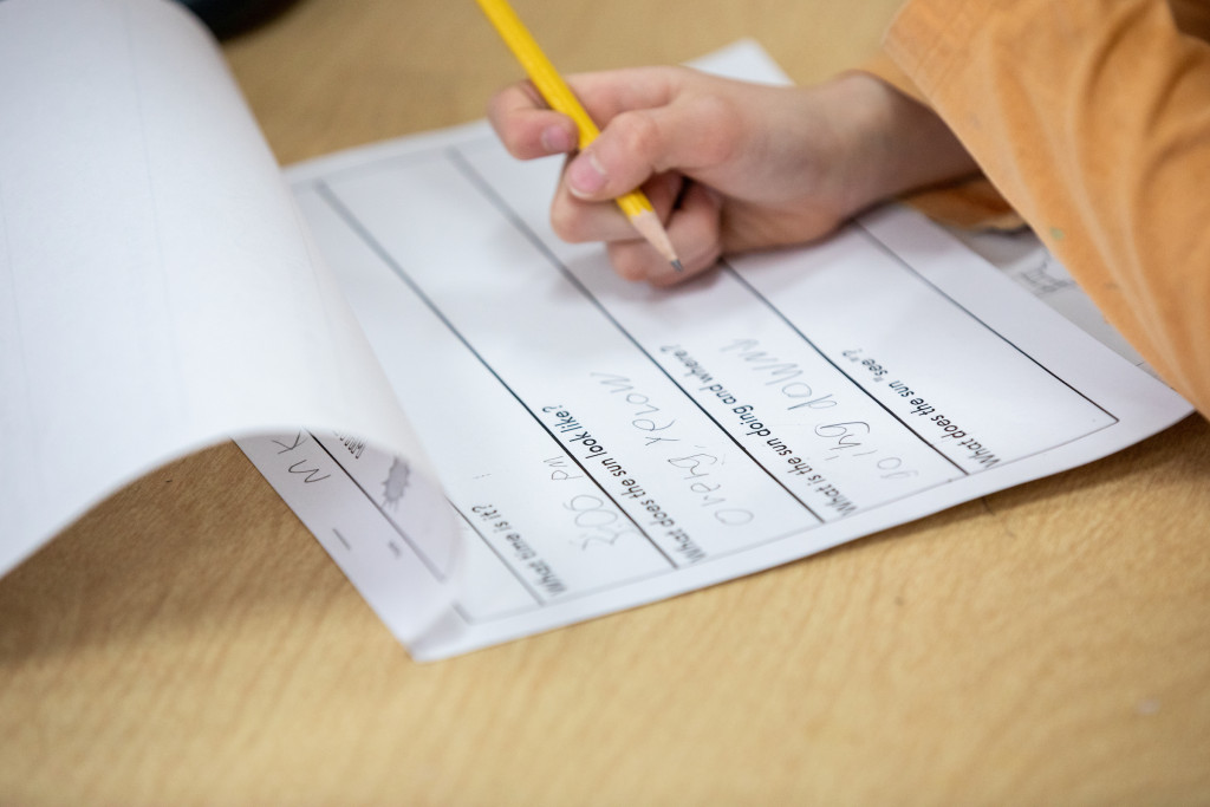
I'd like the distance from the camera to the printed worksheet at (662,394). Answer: Roughly 18.9 in from the viewpoint.
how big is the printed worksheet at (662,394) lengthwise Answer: It comes to about 10.8 in.
